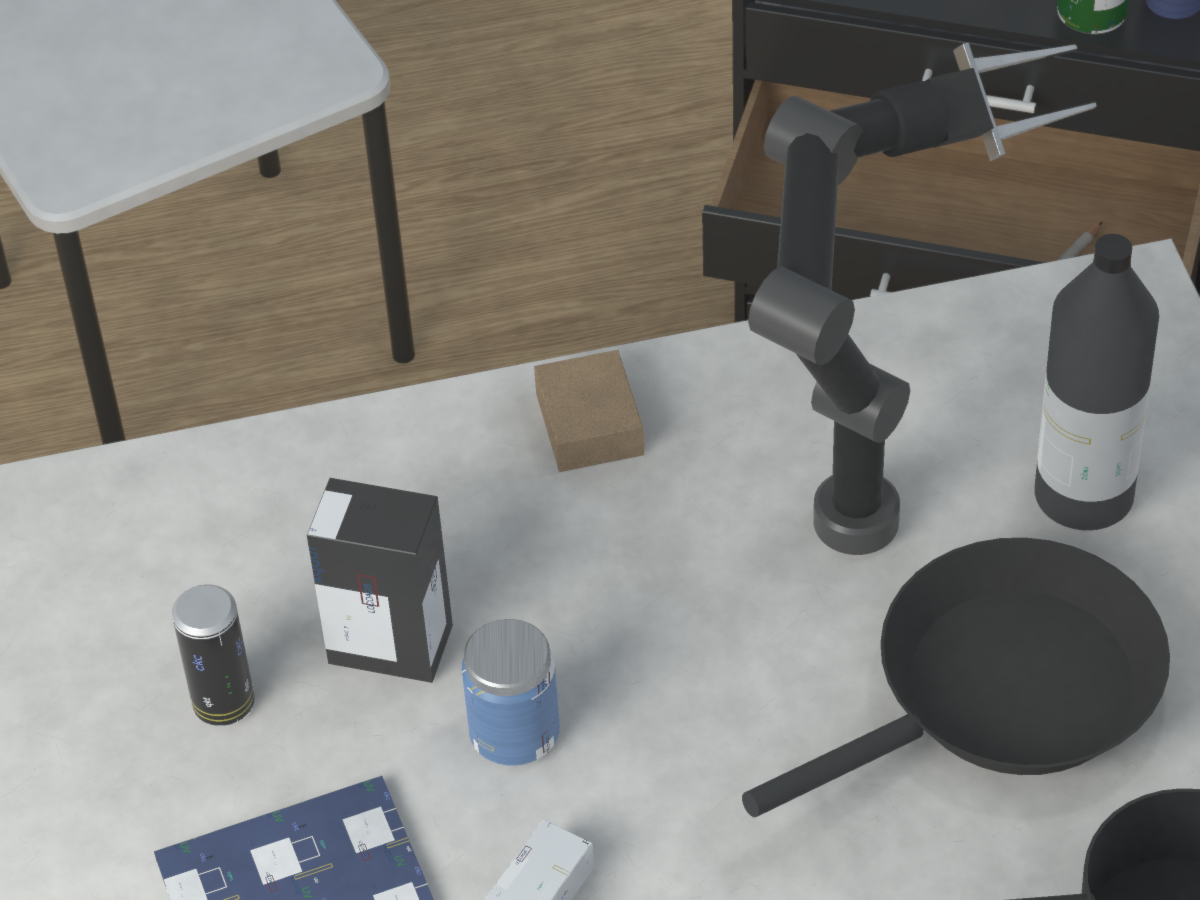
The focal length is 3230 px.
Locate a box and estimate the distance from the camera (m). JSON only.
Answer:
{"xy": [381, 579], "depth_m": 2.654}

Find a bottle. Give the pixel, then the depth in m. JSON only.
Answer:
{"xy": [1096, 391], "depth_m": 2.693}

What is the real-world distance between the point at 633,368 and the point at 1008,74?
2.397ft

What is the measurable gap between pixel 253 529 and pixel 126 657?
0.561 feet

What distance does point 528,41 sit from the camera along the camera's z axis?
171.40 inches

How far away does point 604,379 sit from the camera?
9.561ft

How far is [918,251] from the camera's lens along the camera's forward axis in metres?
3.44

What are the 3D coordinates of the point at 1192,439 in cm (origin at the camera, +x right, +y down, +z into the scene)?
(53.0, -0.9, 289.5)

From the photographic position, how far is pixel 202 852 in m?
2.63

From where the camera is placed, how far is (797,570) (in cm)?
281.5

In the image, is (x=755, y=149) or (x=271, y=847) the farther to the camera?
(x=755, y=149)

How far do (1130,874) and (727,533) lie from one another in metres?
0.48

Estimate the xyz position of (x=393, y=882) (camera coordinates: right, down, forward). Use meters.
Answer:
(-0.167, 0.349, 2.608)

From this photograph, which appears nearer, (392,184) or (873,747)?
(873,747)

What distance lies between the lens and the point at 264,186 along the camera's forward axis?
13.753 feet

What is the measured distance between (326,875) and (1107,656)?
2.242 ft

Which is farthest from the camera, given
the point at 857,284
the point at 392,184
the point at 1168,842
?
the point at 392,184

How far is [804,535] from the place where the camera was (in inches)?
111.80

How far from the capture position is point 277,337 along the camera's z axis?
4.02m
